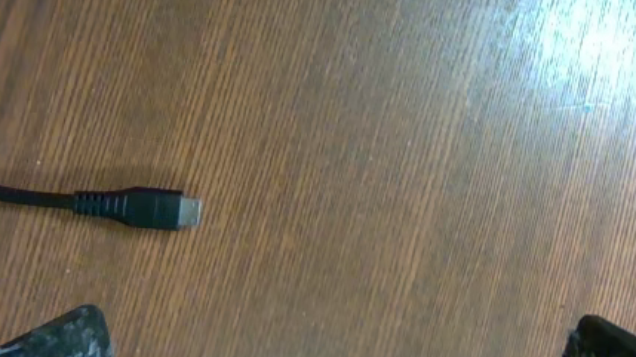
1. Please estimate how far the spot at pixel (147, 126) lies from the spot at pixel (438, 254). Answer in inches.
5.2 inches.
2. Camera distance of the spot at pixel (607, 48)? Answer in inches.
8.5 inches.
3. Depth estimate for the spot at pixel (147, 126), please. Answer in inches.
7.6 inches.
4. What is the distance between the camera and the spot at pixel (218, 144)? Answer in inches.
7.8 inches.
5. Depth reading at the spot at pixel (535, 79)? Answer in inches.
8.4 inches.
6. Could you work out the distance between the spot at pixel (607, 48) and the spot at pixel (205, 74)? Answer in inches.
7.3 inches.
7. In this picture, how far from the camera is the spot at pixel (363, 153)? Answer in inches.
8.1 inches.
